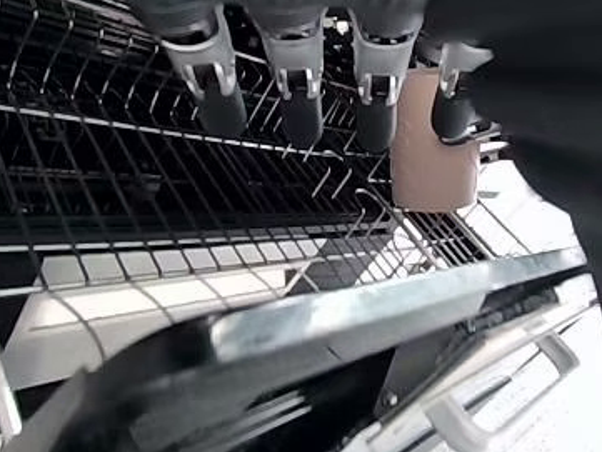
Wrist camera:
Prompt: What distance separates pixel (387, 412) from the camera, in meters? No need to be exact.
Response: 0.17 m

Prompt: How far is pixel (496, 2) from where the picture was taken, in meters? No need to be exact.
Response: 0.06 m

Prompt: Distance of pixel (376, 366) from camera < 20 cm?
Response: Yes

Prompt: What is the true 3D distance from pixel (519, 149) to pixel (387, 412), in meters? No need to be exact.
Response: 0.12 m

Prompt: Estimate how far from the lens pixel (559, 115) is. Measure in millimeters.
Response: 64 mm

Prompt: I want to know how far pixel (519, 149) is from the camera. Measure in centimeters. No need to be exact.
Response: 8 cm

